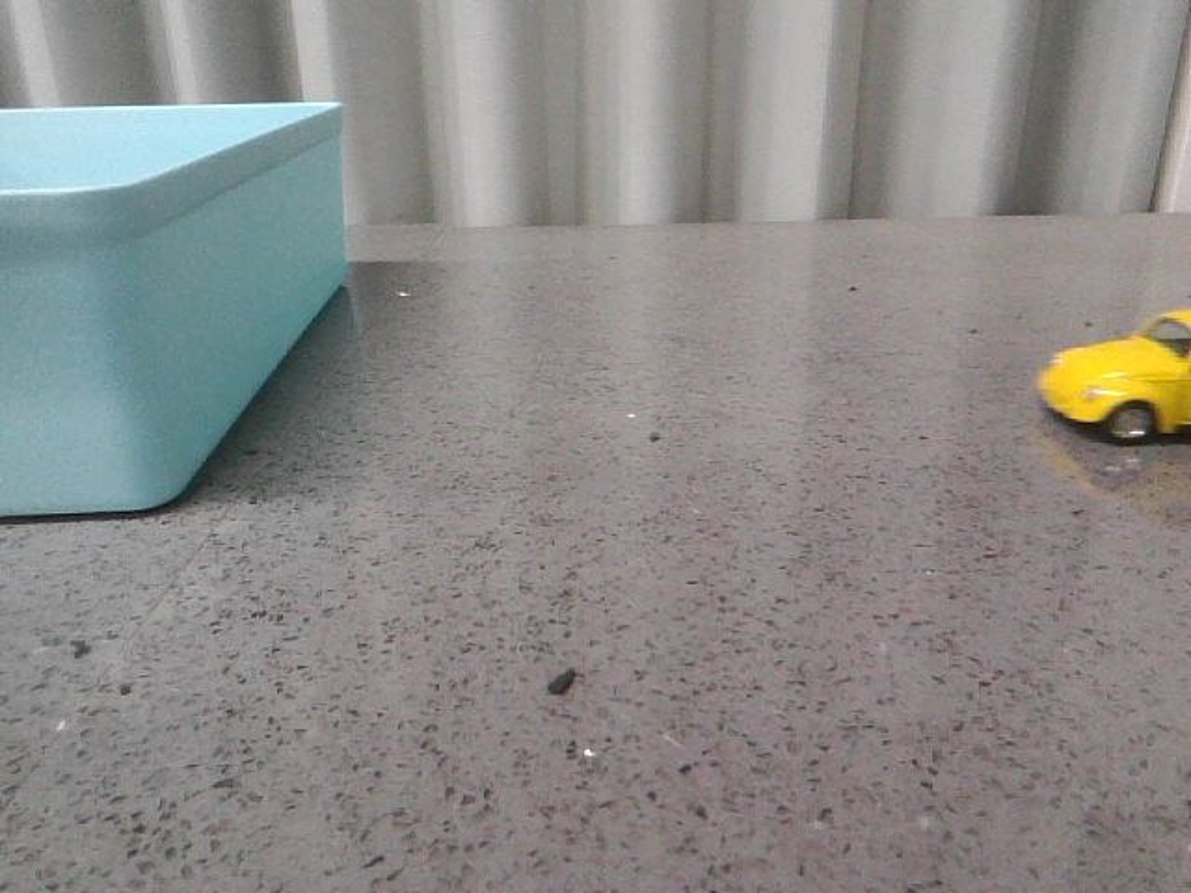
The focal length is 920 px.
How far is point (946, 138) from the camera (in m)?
0.717
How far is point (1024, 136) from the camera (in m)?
0.786
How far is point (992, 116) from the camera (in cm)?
69.7
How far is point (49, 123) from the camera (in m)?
0.524
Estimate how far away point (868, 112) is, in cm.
76.9
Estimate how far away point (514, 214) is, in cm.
72.9
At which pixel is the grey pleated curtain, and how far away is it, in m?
(456, 110), 0.717 m
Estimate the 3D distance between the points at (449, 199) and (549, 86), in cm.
12.4
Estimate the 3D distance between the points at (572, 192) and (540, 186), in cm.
4.3
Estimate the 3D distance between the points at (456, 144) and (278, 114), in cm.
21.8
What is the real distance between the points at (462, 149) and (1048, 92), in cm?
48.7
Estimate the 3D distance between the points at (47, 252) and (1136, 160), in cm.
74.0
